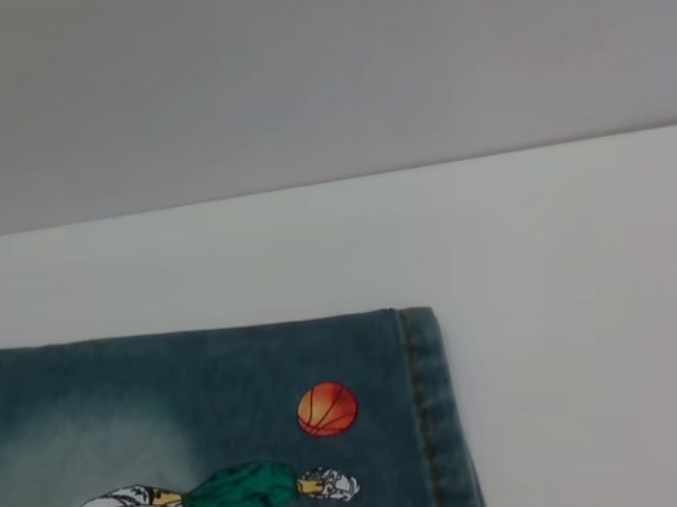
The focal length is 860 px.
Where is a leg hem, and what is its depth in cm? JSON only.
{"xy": [436, 430], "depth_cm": 36.9}
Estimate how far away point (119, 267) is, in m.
0.525
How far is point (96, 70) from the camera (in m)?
0.471
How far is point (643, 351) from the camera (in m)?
0.371
